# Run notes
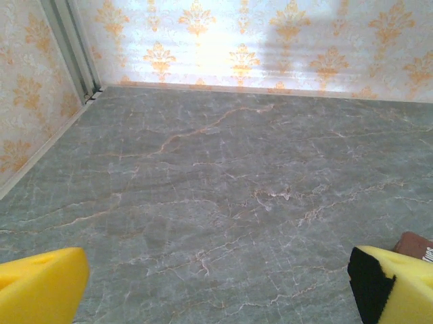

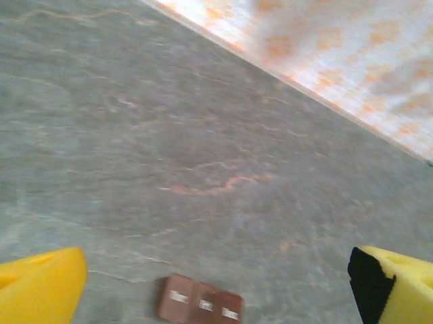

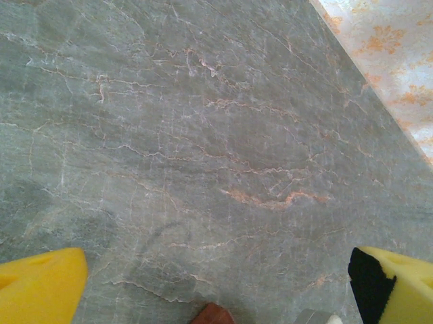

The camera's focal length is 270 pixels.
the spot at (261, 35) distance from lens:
31 centimetres
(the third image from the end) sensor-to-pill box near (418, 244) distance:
21 centimetres
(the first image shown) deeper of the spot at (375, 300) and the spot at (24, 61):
The spot at (24, 61)
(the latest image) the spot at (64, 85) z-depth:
18 centimetres
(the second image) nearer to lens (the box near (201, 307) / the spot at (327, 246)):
The box near (201, 307)
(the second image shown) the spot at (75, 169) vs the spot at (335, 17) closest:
The spot at (75, 169)
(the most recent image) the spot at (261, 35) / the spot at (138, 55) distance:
16 centimetres
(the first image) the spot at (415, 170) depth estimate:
30 centimetres
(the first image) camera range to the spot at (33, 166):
32 centimetres
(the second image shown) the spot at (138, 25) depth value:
41 centimetres
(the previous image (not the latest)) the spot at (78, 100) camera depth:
31 centimetres
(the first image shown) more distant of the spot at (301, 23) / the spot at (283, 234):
The spot at (301, 23)
